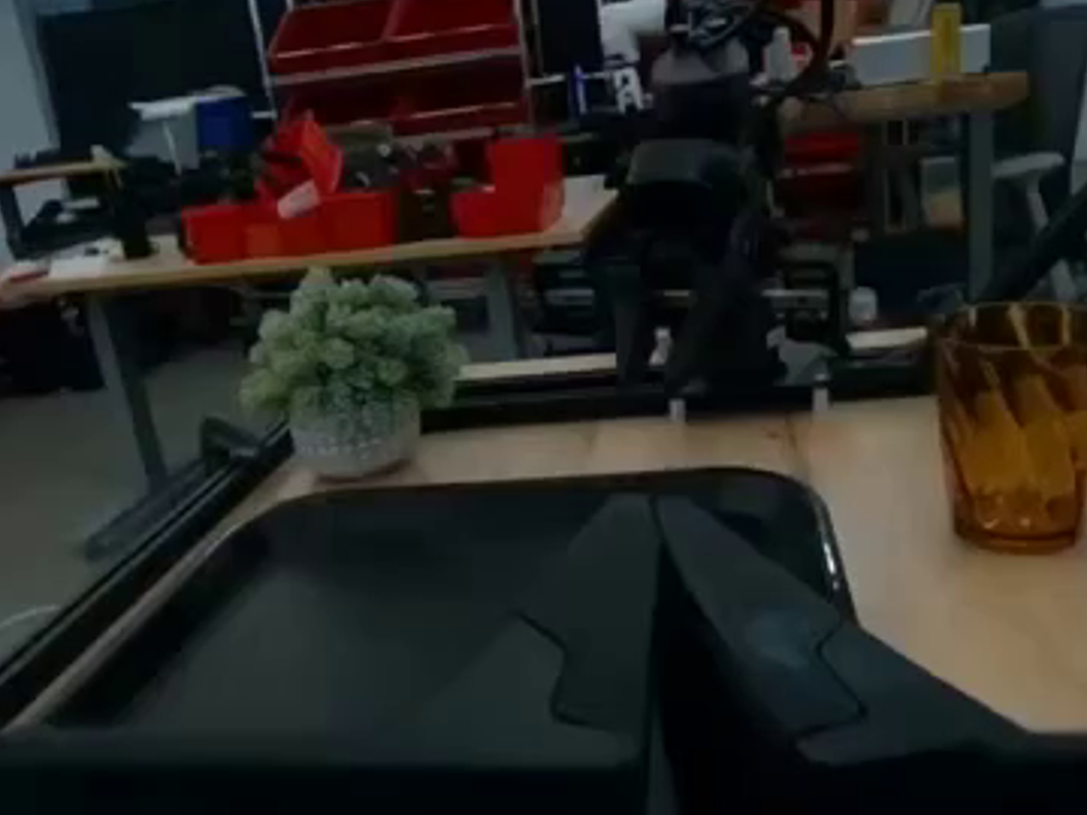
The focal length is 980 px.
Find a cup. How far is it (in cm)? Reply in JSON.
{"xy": [1028, 354], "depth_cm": 46.1}
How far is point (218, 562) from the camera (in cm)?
56.4
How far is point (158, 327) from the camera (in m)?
4.453
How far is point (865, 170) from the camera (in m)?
3.056
